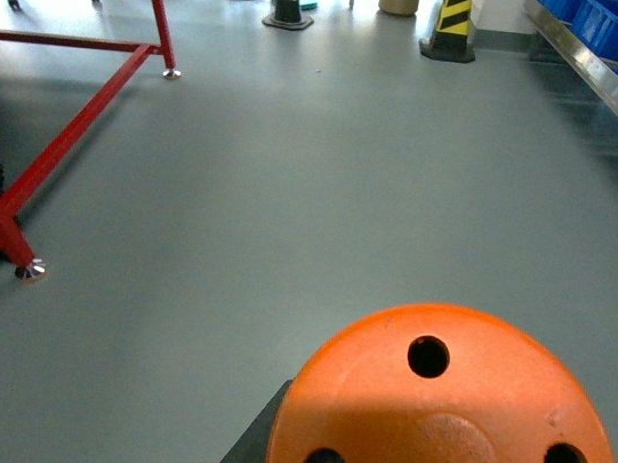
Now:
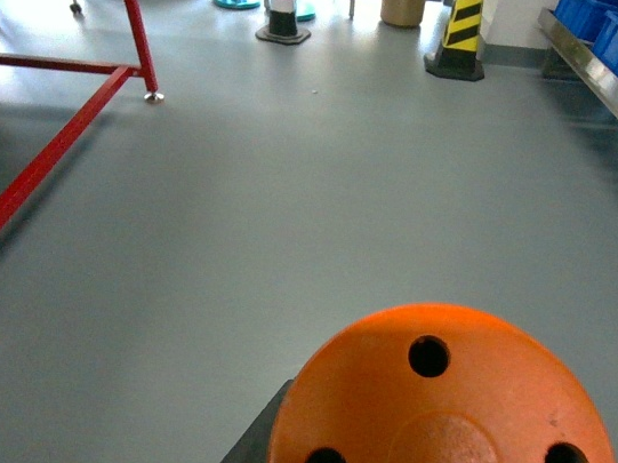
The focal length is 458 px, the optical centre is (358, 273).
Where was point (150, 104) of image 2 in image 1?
[168, 80]
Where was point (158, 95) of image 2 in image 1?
[175, 72]
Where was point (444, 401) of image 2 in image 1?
moved
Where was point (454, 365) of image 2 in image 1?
moved
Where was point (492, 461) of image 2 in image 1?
moved
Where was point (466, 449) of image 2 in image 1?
moved
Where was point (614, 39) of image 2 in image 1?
[589, 18]
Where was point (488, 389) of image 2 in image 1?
moved
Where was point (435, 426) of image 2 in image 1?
moved
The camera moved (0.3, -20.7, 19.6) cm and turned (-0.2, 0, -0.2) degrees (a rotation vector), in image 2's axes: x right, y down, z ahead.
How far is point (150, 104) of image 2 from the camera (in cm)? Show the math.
Same point in image 1: (168, 80)
Lens distortion: small
Corrected for the turn = (168, 80) rotated by (0.2, 0, 0.2) degrees = (168, 77)
Parallax in y = 77 - 104 = -27 px
Pixels from centre = 77 - 273 = -196 px
Depth = (focal length · move down - pixels from centre · move ahead) / parallax = (458 · (-20.7) - (-196) · 19.6) / (-27) = (-9480.6 - (-3841.6)) / (-27) = -5639 / (-27) = 208.9 cm
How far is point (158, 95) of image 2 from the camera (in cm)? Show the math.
Same point in image 1: (175, 72)
Lens distortion: small
Corrected for the turn = (175, 72) rotated by (0.2, 0, 0.2) degrees = (175, 69)
Parallax in y = 69 - 95 = -26 px
Pixels from centre = 69 - 273 = -204 px
Depth = (focal length · move down - pixels from centre · move ahead) / parallax = (458 · (-20.7) - (-204) · 19.6) / (-26) = (-9480.6 - (-3998.4)) / (-26) = -5482.2 / (-26) = 210.9 cm
